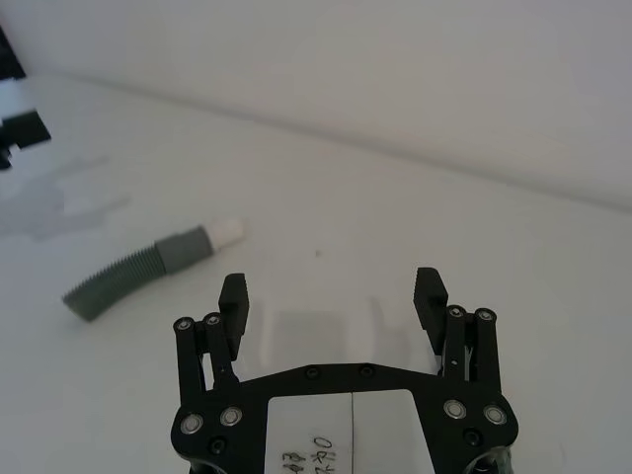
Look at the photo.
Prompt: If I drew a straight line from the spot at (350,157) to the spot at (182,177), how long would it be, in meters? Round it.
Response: Around 0.18 m

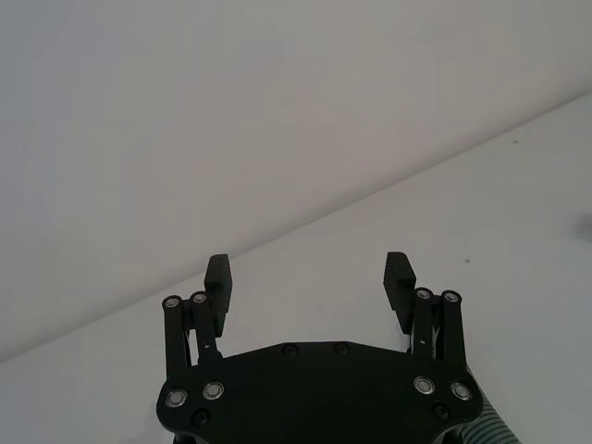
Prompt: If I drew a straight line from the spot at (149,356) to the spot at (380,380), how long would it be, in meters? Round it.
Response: Around 0.27 m

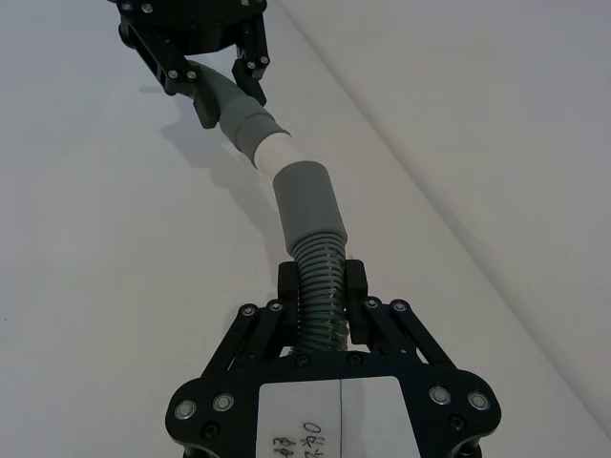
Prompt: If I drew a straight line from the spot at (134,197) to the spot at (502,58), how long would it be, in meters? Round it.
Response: Around 0.41 m

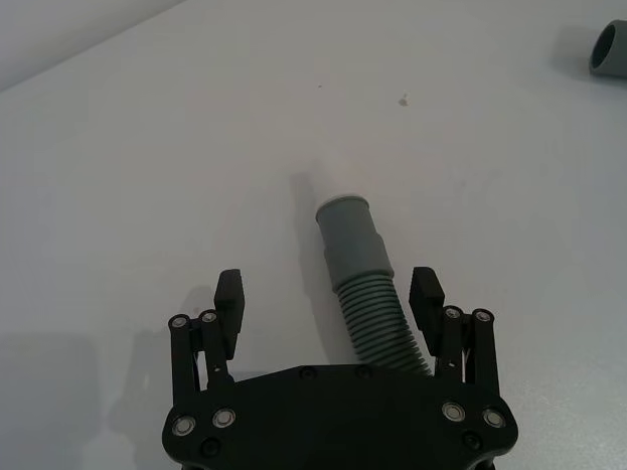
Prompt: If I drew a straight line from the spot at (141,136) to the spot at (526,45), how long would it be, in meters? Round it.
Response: Around 0.26 m

